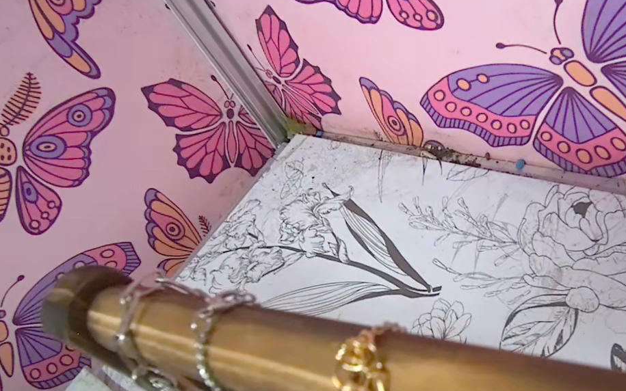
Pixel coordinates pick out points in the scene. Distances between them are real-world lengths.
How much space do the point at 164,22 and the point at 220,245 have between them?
0.268 meters

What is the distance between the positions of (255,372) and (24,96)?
1.865ft

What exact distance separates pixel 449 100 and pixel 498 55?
0.086m

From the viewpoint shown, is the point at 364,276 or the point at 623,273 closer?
the point at 623,273

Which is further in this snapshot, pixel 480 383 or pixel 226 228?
pixel 226 228

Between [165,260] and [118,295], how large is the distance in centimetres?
57.4

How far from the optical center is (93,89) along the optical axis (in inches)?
23.86

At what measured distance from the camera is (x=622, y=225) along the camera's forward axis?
316mm

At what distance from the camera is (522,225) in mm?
368

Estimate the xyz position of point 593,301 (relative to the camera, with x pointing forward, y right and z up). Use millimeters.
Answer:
(293, 201, -70)

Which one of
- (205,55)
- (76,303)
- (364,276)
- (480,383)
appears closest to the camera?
(480,383)

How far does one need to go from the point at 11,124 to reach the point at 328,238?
0.350 metres

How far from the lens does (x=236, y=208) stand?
632 millimetres

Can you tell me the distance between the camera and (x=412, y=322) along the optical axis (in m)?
0.370

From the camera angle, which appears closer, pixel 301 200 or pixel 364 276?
pixel 364 276

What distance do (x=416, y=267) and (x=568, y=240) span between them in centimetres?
13.2

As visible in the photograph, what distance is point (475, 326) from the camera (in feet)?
1.097

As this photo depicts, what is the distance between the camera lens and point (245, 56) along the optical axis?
2.224ft

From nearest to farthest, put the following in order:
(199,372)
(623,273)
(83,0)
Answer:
(199,372) < (623,273) < (83,0)

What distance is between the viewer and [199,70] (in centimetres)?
67.5

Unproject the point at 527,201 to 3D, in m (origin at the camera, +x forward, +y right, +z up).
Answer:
(0.382, 0.190, -0.004)

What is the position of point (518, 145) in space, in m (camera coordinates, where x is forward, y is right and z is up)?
(0.427, 0.202, 0.046)

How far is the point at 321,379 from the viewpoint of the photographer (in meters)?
0.079
